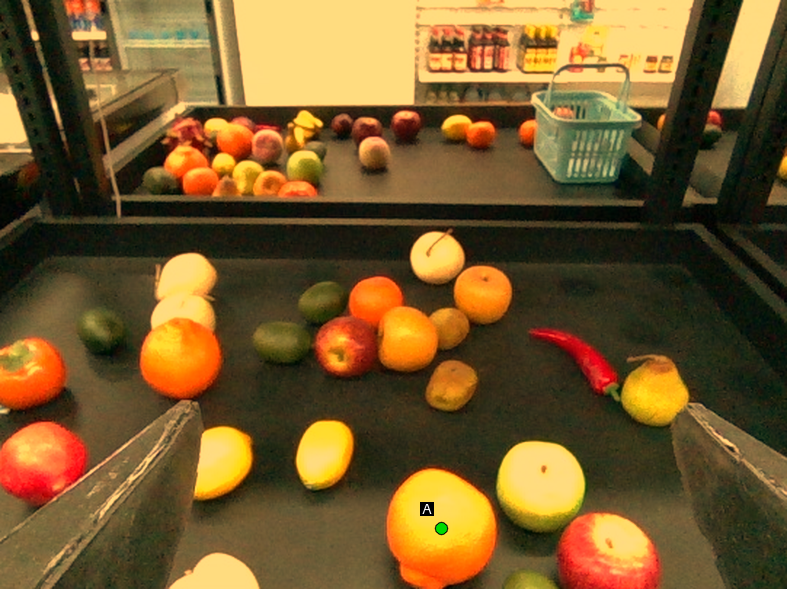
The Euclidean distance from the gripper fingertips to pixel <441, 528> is 42cm.
